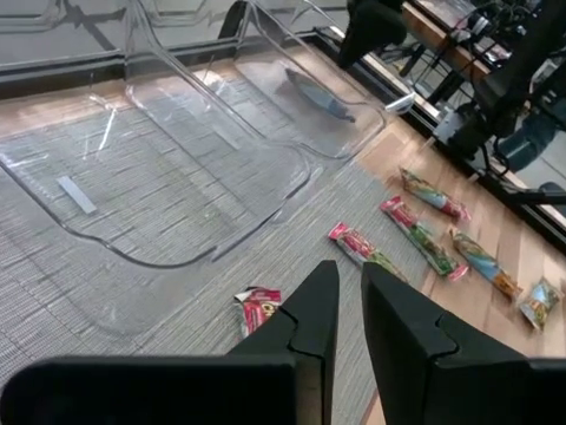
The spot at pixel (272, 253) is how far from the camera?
roughly 14.5 in

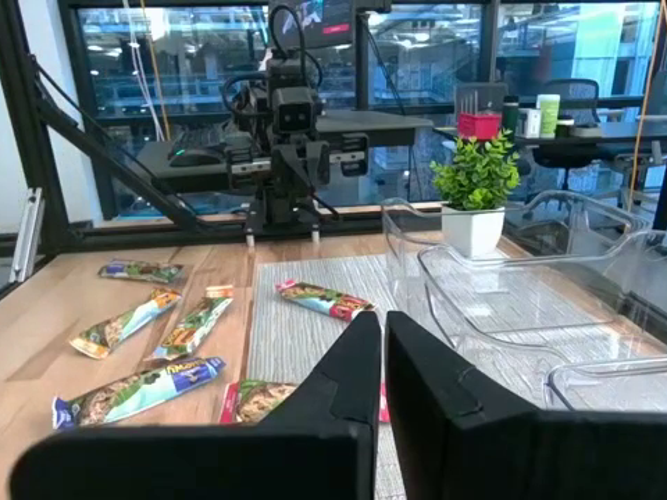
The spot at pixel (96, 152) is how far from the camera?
roughly 26.7 in

